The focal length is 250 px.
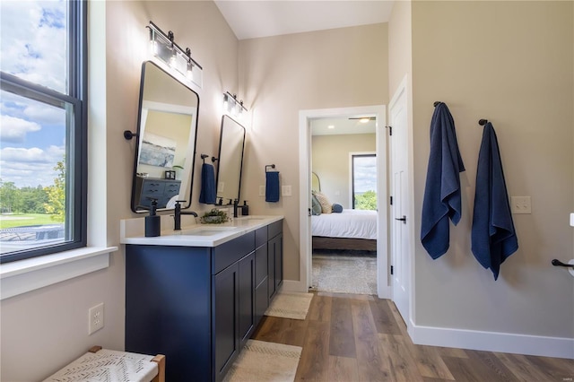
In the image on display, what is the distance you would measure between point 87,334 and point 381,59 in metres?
3.44

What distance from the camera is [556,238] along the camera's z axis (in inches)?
70.5

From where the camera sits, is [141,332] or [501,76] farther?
[501,76]

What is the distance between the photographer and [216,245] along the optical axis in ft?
4.44

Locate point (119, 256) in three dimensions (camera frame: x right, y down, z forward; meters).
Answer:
(-0.95, 0.38, 1.41)

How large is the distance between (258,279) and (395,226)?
1.54 m

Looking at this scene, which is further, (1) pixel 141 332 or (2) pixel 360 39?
(2) pixel 360 39

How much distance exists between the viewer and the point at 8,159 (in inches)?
40.6

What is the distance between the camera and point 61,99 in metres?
1.21

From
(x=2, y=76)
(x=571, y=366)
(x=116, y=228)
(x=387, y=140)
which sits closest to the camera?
(x=2, y=76)

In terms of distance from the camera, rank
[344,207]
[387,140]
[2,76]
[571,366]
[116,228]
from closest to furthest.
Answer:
[2,76] → [116,228] → [571,366] → [387,140] → [344,207]

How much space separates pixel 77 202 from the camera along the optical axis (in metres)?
1.29

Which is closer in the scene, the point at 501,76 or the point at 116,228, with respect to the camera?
the point at 116,228

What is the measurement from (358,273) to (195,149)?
276 centimetres

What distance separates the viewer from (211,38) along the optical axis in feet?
8.17

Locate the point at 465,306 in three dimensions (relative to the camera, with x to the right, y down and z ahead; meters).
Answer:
(1.35, 0.87, 1.87)

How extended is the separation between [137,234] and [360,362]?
1695mm

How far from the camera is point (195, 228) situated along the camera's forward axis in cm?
197

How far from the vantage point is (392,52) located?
2660 millimetres

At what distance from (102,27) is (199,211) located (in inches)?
57.3

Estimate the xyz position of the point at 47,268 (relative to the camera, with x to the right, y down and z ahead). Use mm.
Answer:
(-1008, 326, 1044)

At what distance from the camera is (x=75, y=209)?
4.24 ft

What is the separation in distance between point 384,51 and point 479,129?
1.54 m
